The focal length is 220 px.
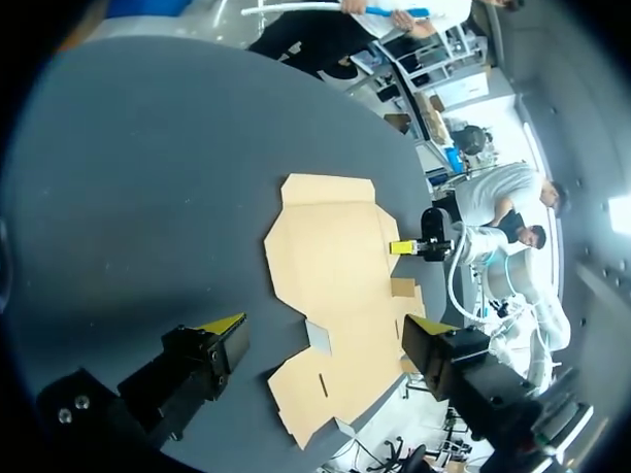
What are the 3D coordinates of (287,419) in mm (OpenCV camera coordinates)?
(-39, 229, 198)

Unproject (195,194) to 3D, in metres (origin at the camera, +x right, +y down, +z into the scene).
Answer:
(-0.121, -0.043, 0.192)

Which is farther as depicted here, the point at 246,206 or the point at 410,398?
the point at 410,398

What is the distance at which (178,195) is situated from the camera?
179mm

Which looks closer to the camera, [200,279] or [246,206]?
[200,279]

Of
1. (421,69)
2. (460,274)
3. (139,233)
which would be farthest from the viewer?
(421,69)

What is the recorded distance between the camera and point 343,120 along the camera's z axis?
1.348 feet

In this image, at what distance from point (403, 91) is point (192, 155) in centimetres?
155.9

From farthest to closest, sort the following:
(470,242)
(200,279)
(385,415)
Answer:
(385,415) > (470,242) > (200,279)

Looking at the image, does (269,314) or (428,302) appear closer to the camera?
(269,314)

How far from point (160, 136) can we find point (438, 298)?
82.0 cm

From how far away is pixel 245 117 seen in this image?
0.246m

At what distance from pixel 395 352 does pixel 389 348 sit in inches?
1.35

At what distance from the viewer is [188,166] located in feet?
0.618

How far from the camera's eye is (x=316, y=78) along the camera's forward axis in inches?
14.80

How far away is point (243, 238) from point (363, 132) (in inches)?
15.30

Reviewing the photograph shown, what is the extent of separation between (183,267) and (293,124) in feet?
0.840

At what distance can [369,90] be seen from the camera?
253.0 cm

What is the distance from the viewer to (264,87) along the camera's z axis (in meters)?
0.275

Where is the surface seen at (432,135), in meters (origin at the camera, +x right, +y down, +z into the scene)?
(0.780, -0.695, 1.201)

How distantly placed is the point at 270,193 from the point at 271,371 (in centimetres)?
21.2

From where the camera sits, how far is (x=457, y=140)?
3.059 m

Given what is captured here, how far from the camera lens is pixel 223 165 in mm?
218
